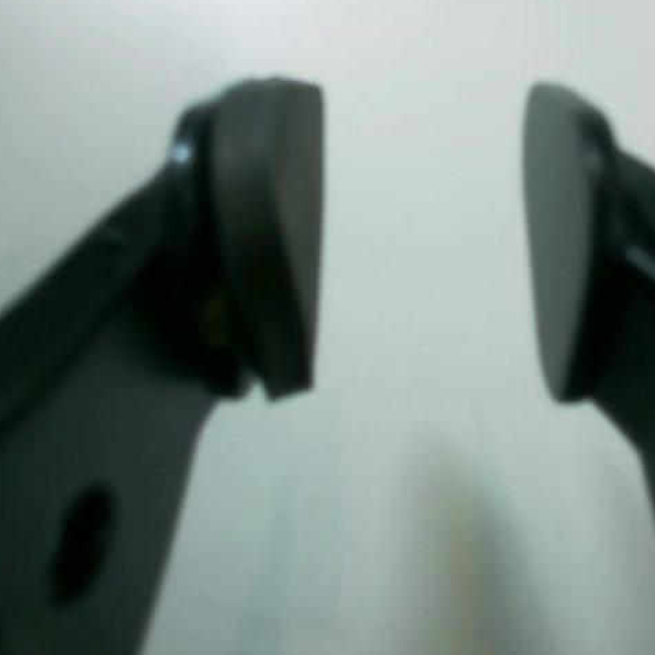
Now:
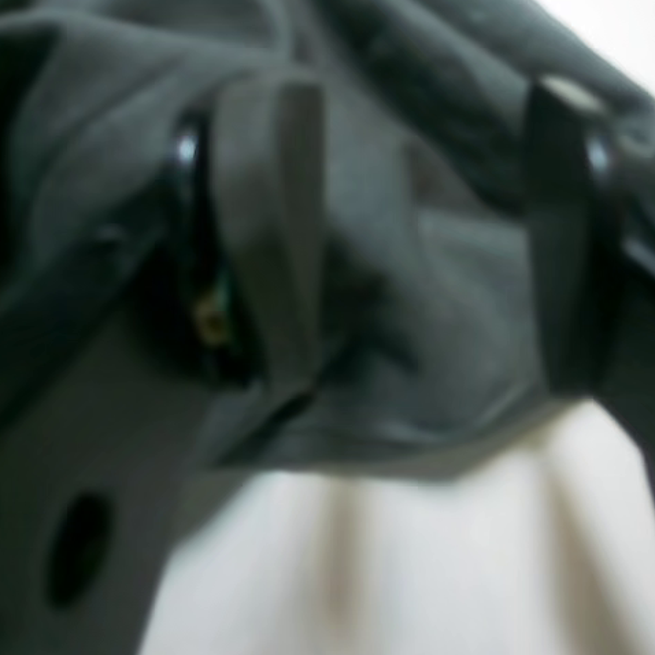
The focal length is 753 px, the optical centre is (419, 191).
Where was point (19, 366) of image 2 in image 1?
on the gripper
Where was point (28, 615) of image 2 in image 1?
on the gripper
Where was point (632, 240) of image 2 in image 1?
on the gripper
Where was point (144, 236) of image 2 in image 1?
on the gripper
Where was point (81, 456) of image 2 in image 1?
on the gripper
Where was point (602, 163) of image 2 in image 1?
on the gripper
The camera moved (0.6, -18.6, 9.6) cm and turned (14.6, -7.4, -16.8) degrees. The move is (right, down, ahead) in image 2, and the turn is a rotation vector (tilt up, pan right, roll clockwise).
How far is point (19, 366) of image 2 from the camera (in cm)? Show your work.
In image 1: it moves with the camera, so can't triangulate
Estimated depth ~ 6.4 cm
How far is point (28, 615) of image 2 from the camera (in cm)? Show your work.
In image 1: it moves with the camera, so can't triangulate
Estimated depth ~ 6.1 cm
